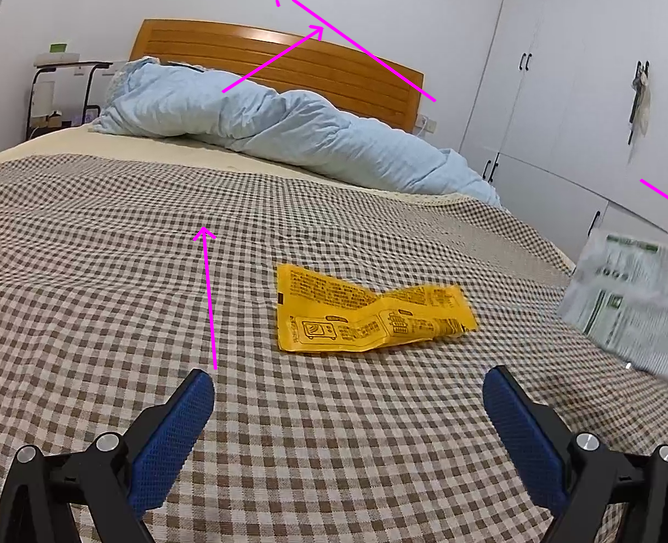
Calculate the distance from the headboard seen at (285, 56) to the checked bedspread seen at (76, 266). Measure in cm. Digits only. 183.4
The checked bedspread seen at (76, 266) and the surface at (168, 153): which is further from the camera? surface at (168, 153)
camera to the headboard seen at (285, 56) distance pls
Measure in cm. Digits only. 163.5
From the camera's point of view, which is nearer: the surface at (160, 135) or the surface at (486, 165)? surface at (160, 135)
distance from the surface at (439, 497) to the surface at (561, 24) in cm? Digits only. 221.3
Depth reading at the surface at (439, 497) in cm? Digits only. 15.8
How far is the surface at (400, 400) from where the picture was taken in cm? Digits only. 22.9
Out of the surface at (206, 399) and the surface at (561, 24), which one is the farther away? surface at (561, 24)
